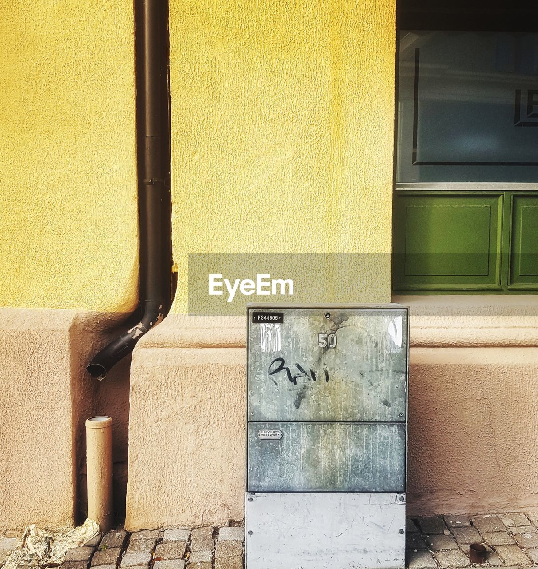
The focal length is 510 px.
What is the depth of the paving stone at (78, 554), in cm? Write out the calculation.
Edges: (65, 554), (93, 553)
Physical span ≈ 16.2 cm
Span in pixels = √((93 - 65)² + (554 - 553)²) = 28 px
Distance = focal length · physical span / span in pixels = 510 · 16.2 / 28 = 295.1 cm
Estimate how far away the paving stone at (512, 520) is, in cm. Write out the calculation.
Edges: (500, 520), (528, 519)
Physical span ≈ 17.7 cm
Span in pixels = √((528 - 500)² + (520 - 519)²) = 28 px
Distance = focal length · physical span / span in pixels = 510 · 17.7 / 28 = 322.4 cm
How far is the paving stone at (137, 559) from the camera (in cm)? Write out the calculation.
Edges: (121, 560), (150, 560)
Physical span ≈ 16.6 cm
Span in pixels = 150 - 121 = 29 px
Distance = focal length · physical span / span in pixels = 510 · 16.6 / 29 = 291.9 cm
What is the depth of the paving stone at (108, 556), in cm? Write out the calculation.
Edges: (92, 558), (120, 556)
Physical span ≈ 16.6 cm
Span in pixels = √((120 - 92)² + (558 - 556)²) = 28 px
Distance = focal length · physical span / span in pixels = 510 · 16.6 / 28 = 302.4 cm
